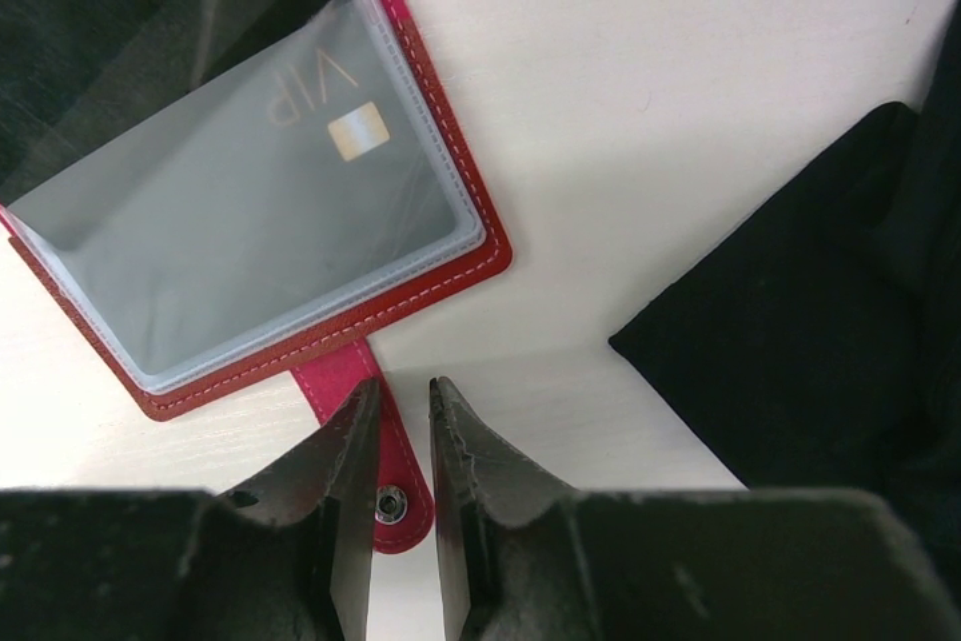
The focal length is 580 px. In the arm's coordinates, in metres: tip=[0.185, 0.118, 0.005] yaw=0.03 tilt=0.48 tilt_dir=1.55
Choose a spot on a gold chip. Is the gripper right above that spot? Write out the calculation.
Gold chip: at (359, 132)
Going straight down, the gripper lands at: (403, 383)
Error right in the picture ≈ -0.008 m
Error up in the picture ≈ 0.063 m
Picture right, in the arm's axes = (cos(yaw), sin(yaw)) = (cos(0.03), sin(0.03)) = (1.000, 0.030)
Picture up, in the arm's axes = (-sin(yaw), cos(yaw)) = (-0.030, 1.000)
Move = error right × picture right + error up × picture up = -0.008 × (1.000, 0.030) + 0.063 × (-0.030, 1.000) = (-0.010, 0.063) m
Goal = tip + move = (0.185, 0.118) + (-0.010, 0.063) = (0.175, 0.181) m
Length of the move = √((-0.010)² + 0.063²) = 0.064 m
Lined up (within 0.02 m)? 0.064 ≥ 0.02, so no
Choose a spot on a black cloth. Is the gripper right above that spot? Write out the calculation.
Black cloth: at (802, 347)
Going straight down, the gripper lands at: (403, 383)
Error right in the picture ≈ 0.096 m
Error up in the picture ≈ 0.014 m
Picture right, in the arm's axes = (cos(yaw), sin(yaw)) = (cos(0.03), sin(0.03)) = (1.000, 0.030)
Picture up, in the arm's axes = (-sin(yaw), cos(yaw)) = (-0.030, 1.000)
Move = error right × picture right + error up × picture up = 0.096 × (1.000, 0.030) + 0.014 × (-0.030, 1.000) = (0.096, 0.017) m
Goal = tip + move = (0.185, 0.118) + (0.096, 0.017) = (0.281, 0.135) m
Length of the move = √(0.096² + 0.017²) = 0.097 m
Lined up (within 0.02 m)? 0.097 ≥ 0.02, so no
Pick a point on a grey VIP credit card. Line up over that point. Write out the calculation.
Grey VIP credit card: at (272, 200)
Going straight down, the gripper lands at: (403, 383)
Error right in the picture ≈ -0.028 m
Error up in the picture ≈ 0.050 m
Picture right, in the arm's axes = (cos(yaw), sin(yaw)) = (cos(0.03), sin(0.03)) = (1.000, 0.030)
Picture up, in the arm's axes = (-sin(yaw), cos(yaw)) = (-0.030, 1.000)
Move = error right × picture right + error up × picture up = -0.028 × (1.000, 0.030) + 0.050 × (-0.030, 1.000) = (-0.030, 0.049) m
Goal = tip + move = (0.185, 0.118) + (-0.030, 0.049) = (0.155, 0.167) m
Length of the move = √((-0.030)² + 0.049²) = 0.057 m
Lined up before moving (within 0.02 m)? 0.057 ≥ 0.02, so no
